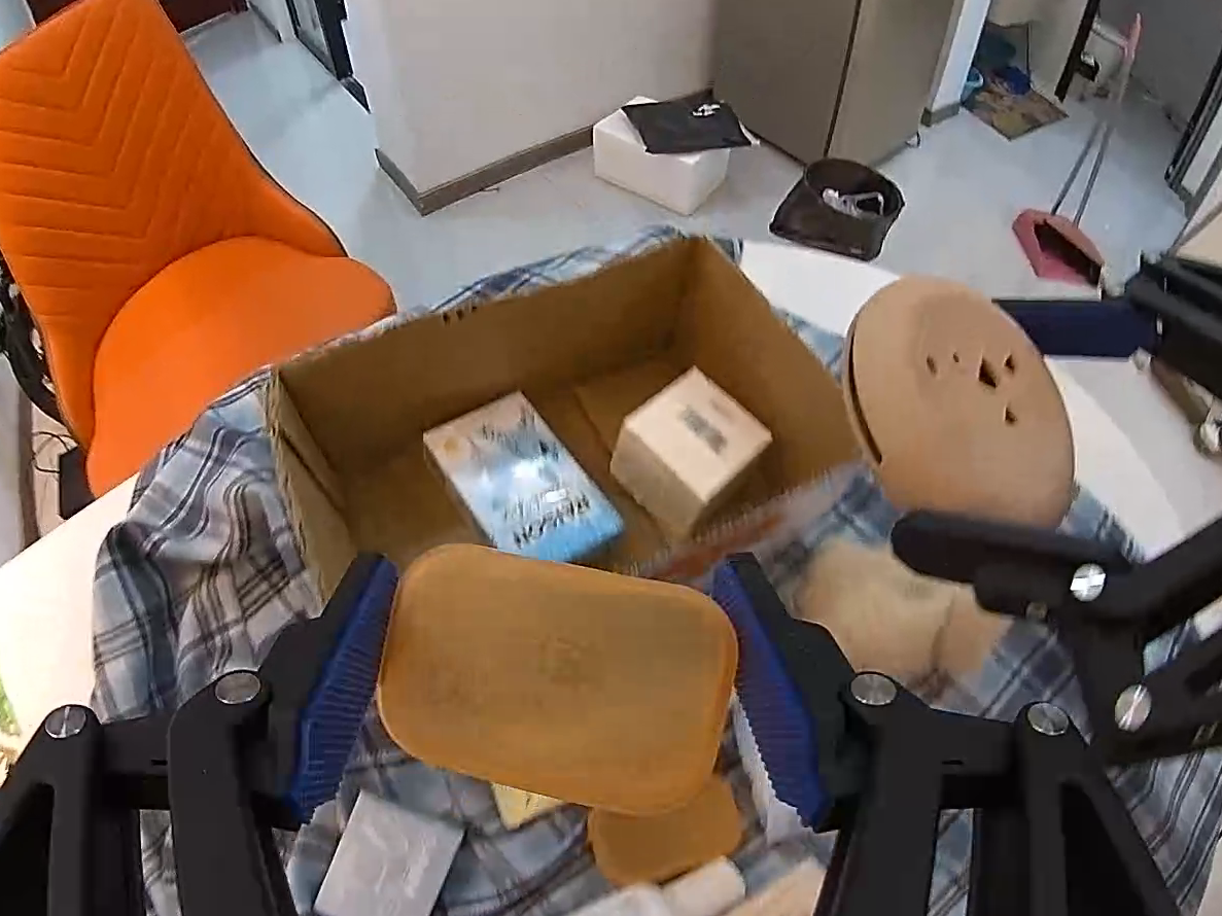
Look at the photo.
[INFO] the blue-white carton at pixel (520, 482) distance from the orange chair at pixel (144, 240): 0.846m
[INFO] line length the grey box at pixel (391, 873) to the cream carton at pixel (690, 446): 0.223m
[INFO] the open cardboard box at pixel (391, 415) vs the small orange lid at pixel (664, 832) closest: the small orange lid
[INFO] line length the small orange lid at pixel (664, 832) to the orange rounded rectangular lid at pixel (556, 672): 0.170m
[INFO] width (the cream carton at pixel (690, 446)): 0.053m
